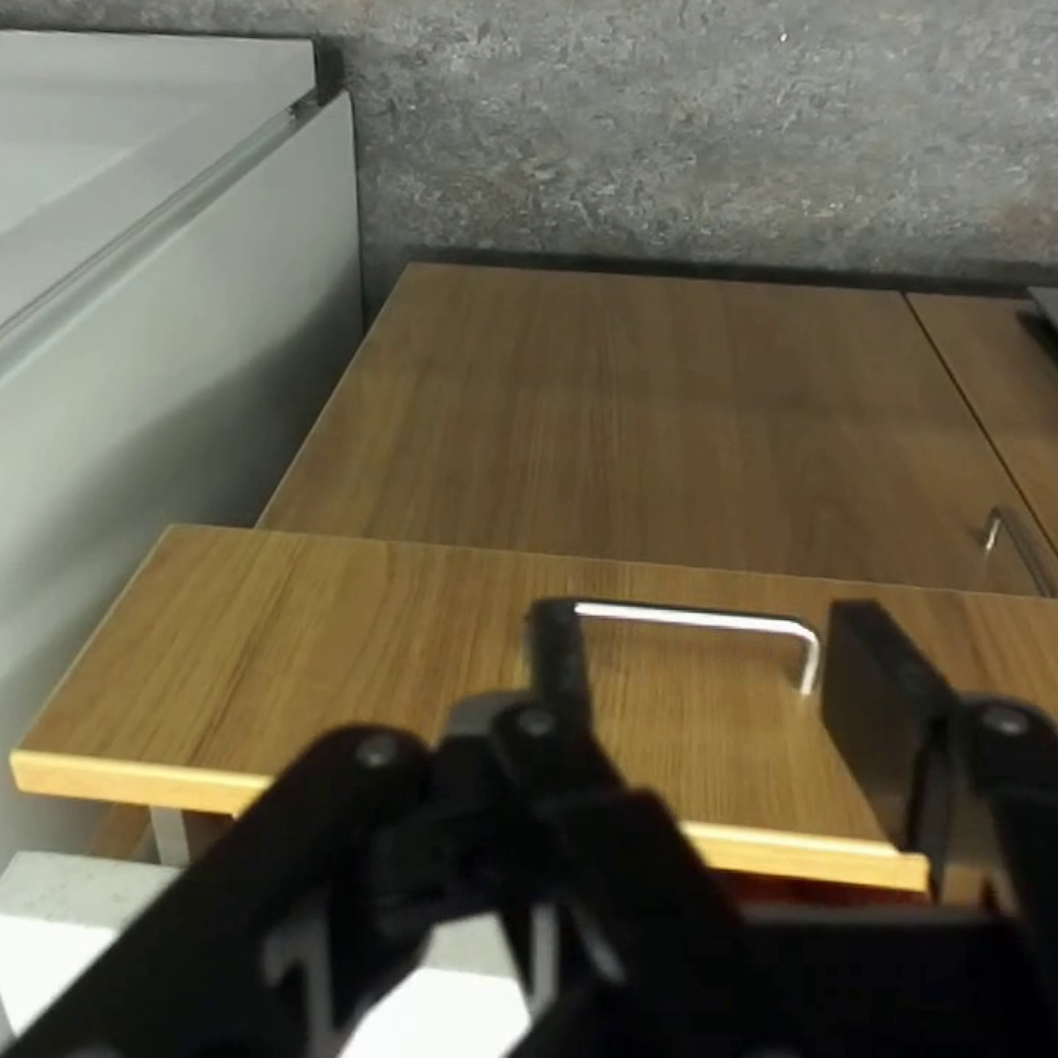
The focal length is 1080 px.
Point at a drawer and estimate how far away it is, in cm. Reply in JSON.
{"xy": [604, 416], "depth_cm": 74.1}
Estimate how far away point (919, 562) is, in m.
0.600
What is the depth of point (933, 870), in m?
0.132
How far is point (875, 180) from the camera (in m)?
1.028
